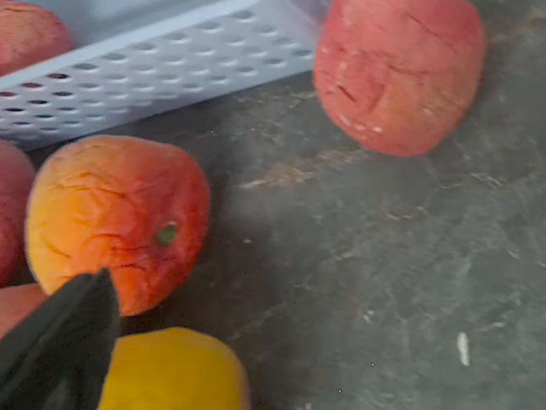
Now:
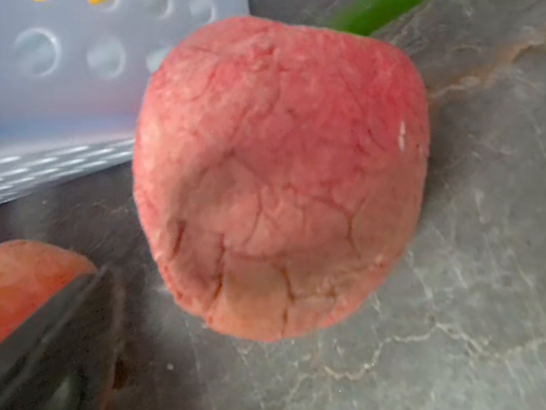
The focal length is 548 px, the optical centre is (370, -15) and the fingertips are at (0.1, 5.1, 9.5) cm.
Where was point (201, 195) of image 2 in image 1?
[386, 34]
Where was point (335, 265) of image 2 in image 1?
[444, 90]
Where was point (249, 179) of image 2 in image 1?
[416, 27]
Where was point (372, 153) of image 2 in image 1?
[471, 32]
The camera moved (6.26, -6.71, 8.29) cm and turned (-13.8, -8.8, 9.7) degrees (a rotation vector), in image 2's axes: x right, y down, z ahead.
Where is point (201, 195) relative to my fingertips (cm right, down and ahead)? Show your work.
Match in image 1: (386, 34)
Lens distortion: small
Corrected for the turn = (386, 34) rotated by (13.8, 8.8, -9.7) degrees = (469, -110)
Parallax in y = -110 - 195 = -305 px
Pixels from centre = -110 - (-15) = -95 px
Depth = (focal length * move down - pixels from centre * move ahead) / parallax = (548 * (-6.71) - (-95) * 8.29) / (-305) = (-3677.08 - (-787.55)) / (-305) = -2889.53 / (-305) = 9.5 cm
Right of the camera ≈ -2.9 cm
Down from the camera ≈ 3.4 cm
From the fingertips = (right, down, depth) - fingertips = (-2.9, 3.4, 9.5) - (0.1, 5.1, 9.5) = (-3.0, -1.7, 0.0) cm
Is that point where the fingertips would close? maybe
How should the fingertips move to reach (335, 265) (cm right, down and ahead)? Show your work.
Match in image 1: (444, 90)
Lens distortion: small
Corrected for the turn = (444, 90) rotated by (13.8, 8.8, -9.7) degrees = (536, -63)
Parallax in y = -63 - 265 = -328 px
Pixels from centre = -63 - (-15) = -48 px
Depth = (focal length * move down - pixels from centre * move ahead) / parallax = (548 * (-6.71) - (-48) * 8.29) / (-328) = (-3677.08 - (-397.92)) / (-328) = -3279.16 / (-328) = 10.0 cm
Right of the camera ≈ -0.6 cm
Down from the camera ≈ 4.8 cm
From the fingertips = (right, down, depth) - fingertips = (-0.6, 4.8, 10.0) - (0.1, 5.1, 9.5) = (-0.7, -0.3, 0.5) cm
Is that point where the fingertips would close? maybe
